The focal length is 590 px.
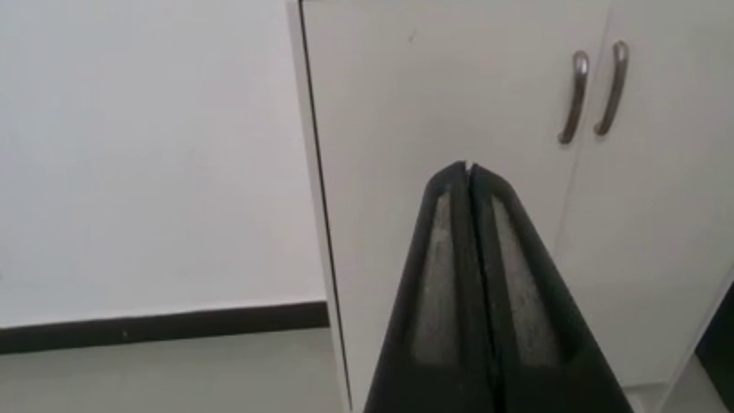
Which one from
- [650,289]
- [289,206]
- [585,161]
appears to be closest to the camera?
[585,161]

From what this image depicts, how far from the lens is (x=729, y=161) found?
614 mm

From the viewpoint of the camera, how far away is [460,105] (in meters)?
0.533

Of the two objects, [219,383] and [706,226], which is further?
[219,383]

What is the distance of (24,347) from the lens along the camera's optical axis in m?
1.183

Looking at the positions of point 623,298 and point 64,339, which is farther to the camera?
point 64,339

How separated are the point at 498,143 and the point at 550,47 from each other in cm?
10.6

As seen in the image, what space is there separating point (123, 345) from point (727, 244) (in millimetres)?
1078

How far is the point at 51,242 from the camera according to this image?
40.40 inches

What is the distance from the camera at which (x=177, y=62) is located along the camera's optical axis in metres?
0.821

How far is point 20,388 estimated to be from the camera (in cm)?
114.4

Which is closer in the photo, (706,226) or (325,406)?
(706,226)

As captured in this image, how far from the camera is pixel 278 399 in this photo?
3.627 feet

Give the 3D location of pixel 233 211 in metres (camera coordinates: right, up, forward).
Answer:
(-0.220, -0.010, 1.006)

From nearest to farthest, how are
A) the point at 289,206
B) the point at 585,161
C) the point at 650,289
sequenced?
the point at 585,161
the point at 650,289
the point at 289,206

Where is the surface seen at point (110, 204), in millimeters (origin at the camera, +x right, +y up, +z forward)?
(-406, 2, 978)

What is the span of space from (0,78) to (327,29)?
1.900 feet

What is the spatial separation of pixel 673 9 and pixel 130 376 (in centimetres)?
109.0

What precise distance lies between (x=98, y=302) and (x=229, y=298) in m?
0.235

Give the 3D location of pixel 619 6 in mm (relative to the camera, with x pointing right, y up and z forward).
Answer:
(216, 171, 484)

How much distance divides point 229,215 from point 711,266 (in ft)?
2.419

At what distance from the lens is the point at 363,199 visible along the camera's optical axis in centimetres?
59.8

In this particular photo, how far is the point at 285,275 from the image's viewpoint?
111.8 centimetres
